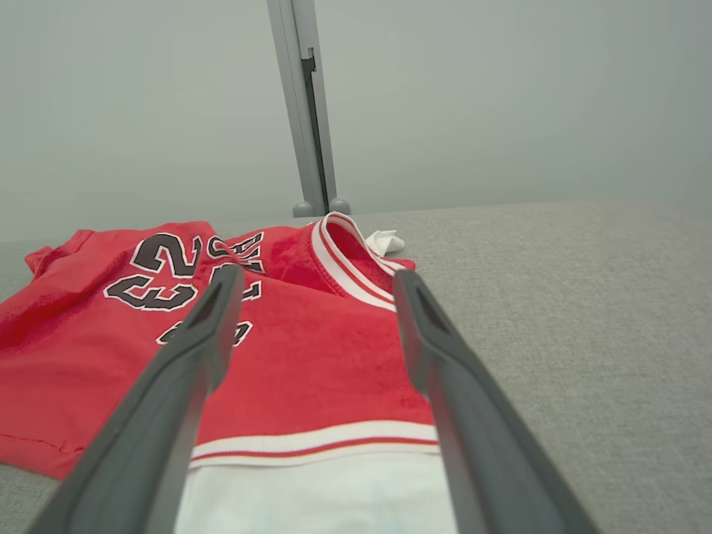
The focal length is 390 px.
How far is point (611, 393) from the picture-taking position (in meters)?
0.222

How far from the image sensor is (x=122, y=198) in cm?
73.6

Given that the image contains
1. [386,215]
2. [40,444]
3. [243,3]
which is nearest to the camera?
[40,444]

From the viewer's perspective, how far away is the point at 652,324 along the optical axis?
10.26 inches

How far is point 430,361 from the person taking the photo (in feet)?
0.271

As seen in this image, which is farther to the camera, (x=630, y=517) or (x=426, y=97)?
(x=426, y=97)

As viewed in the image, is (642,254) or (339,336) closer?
(339,336)

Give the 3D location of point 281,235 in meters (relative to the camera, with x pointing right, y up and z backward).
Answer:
(-0.061, 0.026, -0.307)

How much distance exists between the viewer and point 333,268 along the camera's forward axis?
0.264 m

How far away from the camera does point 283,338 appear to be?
0.237 metres

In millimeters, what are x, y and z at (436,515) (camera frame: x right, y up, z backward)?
(31, -97, -152)

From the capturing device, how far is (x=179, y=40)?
567mm

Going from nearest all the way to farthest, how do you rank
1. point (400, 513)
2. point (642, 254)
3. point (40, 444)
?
point (400, 513)
point (40, 444)
point (642, 254)

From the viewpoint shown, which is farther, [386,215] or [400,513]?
[386,215]

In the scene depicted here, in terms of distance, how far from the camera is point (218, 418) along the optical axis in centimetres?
20.2

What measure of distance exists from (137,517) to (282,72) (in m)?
0.648

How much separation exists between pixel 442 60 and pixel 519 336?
0.476 metres

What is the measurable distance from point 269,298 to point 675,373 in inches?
9.78

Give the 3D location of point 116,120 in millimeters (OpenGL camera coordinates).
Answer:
(-432, 265, -644)

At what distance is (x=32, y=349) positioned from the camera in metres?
0.270

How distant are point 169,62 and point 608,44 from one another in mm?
663

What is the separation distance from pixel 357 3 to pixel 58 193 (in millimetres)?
697

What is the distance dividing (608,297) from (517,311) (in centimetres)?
6.7
